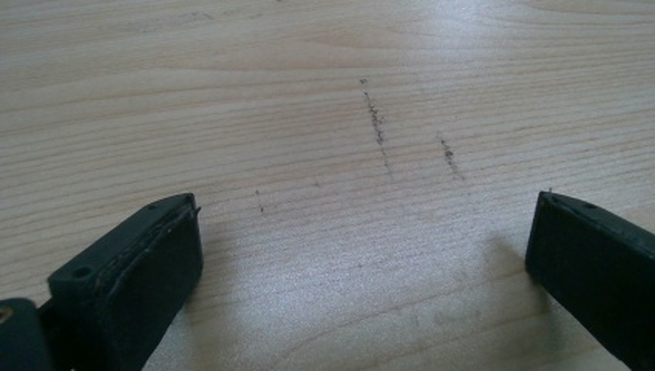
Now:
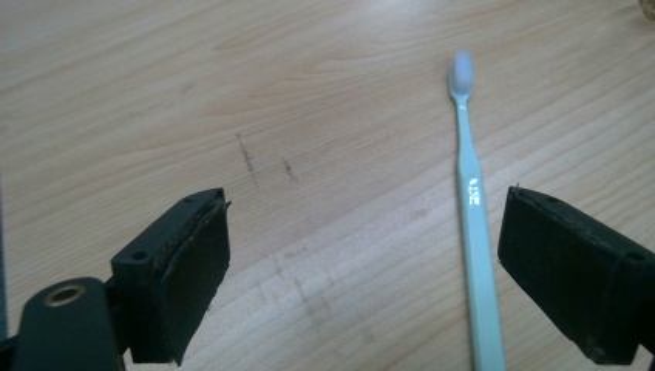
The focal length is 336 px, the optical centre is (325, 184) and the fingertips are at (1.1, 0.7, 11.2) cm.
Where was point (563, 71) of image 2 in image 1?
out of view
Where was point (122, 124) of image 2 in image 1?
[178, 26]
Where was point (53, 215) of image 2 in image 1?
[29, 137]
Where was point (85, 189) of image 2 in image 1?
[94, 107]
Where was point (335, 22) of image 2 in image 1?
out of view
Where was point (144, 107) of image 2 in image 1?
[217, 10]
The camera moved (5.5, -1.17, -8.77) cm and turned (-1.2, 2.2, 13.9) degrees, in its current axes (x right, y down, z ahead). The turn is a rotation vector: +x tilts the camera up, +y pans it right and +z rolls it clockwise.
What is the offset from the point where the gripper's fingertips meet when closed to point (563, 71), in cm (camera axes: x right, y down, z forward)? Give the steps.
Match in image 1: out of view, so can't triangulate
Depth by eye ≈ 21.2 cm
Right of the camera ≈ 15.2 cm
Down from the camera ≈ -7.2 cm
From the fingertips = (right, down, depth) - fingertips = (15.2, -7.2, 21.2) - (1.1, 0.7, 11.2) = (14.1, -7.9, 10.0) cm
Would closing now pinch that exact spot? no
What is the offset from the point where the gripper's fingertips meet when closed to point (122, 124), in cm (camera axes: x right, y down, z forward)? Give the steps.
Match in image 1: (178, 26)
Lens distortion: small
Without the rotation = (178, 26) rotated by (1.2, -2.2, -13.9) degrees = (125, 57)
Disparity in y = 57 - 124 = -67 px
Pixels from centre = 57 - 184 = -127 px
Depth = (focal length * move down - pixels from centre * move ahead) / disparity = (336 * (-1.17) - (-127) * (-8.77)) / (-67) = (-393.12 - 1113.79) / (-67) = -1506.91 / (-67) = 22.5 cm
Right of the camera ≈ -13.8 cm
Down from the camera ≈ -4.1 cm
From the fingertips = (right, down, depth) - fingertips = (-13.8, -4.1, 22.5) - (1.1, 0.7, 11.2) = (-14.9, -4.8, 11.3) cm
Would closing now pinch that exact spot? no
